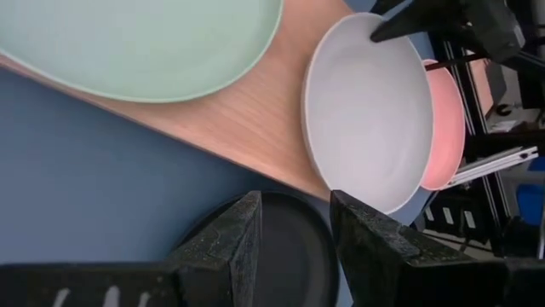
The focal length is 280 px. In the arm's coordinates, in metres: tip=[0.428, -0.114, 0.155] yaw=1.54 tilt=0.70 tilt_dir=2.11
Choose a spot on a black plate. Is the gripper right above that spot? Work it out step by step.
Black plate: at (281, 248)
Going straight down, the gripper lands at: (181, 179)
Error right in the picture ≈ 0.102 m
Error up in the picture ≈ -0.079 m
Picture right, in the arm's axes = (cos(yaw), sin(yaw)) = (cos(1.54), sin(1.54)) = (0.031, 1.000)
Picture up, in the arm's axes = (-sin(yaw), cos(yaw)) = (-1.000, 0.031)
Move = error right × picture right + error up × picture up = 0.102 × (0.031, 1.000) + (-0.079) × (-1.000, 0.031) = (0.082, 0.100) m
Goal = tip + move = (0.428, -0.114) + (0.082, 0.100) = (0.510, -0.014) m
Distance to move = √(0.082² + 0.100²) = 0.129 m
Lined up (within 0.02 m)? 0.129 ≥ 0.02, so no
